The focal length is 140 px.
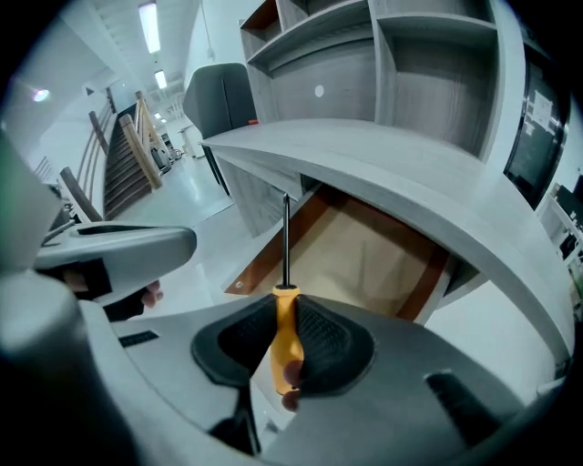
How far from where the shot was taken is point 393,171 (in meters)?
0.064

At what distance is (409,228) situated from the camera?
15.7cm

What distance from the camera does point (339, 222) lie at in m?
0.206

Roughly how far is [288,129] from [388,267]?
0.283m

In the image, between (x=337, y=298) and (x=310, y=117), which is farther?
(x=310, y=117)

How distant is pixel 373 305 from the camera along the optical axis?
0.137 metres

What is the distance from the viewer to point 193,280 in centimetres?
80.0

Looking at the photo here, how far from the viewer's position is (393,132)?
0.172 meters

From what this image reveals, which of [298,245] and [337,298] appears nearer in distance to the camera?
[337,298]

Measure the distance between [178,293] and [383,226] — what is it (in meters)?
1.155

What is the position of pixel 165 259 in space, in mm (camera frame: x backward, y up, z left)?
(-65, -18, 76)

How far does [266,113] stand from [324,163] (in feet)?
2.579

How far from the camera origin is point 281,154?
104 millimetres

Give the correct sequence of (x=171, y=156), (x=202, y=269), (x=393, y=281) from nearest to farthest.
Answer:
(x=393, y=281), (x=202, y=269), (x=171, y=156)

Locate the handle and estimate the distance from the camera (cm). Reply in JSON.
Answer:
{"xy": [283, 332], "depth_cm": 9.8}

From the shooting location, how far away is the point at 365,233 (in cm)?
18.2

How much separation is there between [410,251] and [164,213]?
1.615 m

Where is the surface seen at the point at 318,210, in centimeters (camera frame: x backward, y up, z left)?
(-21.2, 3.0, -4.4)
